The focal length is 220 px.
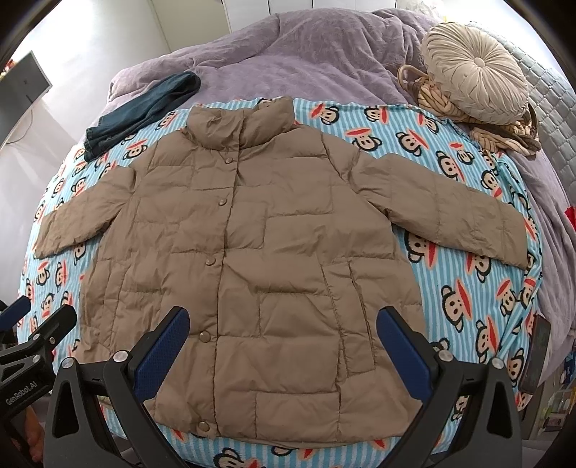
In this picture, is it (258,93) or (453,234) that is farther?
(258,93)

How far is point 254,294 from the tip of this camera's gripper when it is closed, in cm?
14.9

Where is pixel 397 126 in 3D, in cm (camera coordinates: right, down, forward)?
(28.3, -29.1, 43.1)

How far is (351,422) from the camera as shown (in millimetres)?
196

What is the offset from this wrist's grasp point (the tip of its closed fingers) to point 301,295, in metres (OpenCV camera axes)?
(0.022, 0.024, 0.137)

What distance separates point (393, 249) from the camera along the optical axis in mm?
288

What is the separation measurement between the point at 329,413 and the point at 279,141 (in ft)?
1.447

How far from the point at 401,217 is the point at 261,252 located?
0.214m

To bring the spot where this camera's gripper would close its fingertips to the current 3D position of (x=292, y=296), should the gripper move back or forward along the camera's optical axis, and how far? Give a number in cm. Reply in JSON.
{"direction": "forward", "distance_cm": 13.7}

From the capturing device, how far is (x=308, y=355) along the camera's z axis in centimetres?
23.8

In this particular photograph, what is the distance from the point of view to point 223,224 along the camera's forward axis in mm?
320

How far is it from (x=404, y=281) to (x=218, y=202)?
0.989 feet

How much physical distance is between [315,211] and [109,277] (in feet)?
1.189

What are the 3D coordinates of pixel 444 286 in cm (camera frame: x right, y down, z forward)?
(26.5, 6.5, 28.5)

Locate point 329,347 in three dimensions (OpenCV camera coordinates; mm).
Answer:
(57, 120, 240)

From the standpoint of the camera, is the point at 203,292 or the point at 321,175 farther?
the point at 321,175

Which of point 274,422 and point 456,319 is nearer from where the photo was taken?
point 274,422

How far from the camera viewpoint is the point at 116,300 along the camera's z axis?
28.1 centimetres

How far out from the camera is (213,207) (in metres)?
0.334

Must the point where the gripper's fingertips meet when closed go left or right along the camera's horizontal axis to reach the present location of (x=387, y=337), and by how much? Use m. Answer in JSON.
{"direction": "right", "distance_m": 0.052}

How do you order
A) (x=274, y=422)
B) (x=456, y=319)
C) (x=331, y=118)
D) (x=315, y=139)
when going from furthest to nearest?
(x=331, y=118)
(x=315, y=139)
(x=456, y=319)
(x=274, y=422)

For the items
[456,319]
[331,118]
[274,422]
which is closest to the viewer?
[274,422]

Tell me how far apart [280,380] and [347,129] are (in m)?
0.493

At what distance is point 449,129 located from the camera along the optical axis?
1.368ft

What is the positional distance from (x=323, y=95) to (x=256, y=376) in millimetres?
645

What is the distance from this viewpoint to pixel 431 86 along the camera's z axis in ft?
1.328

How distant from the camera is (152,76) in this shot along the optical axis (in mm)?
608
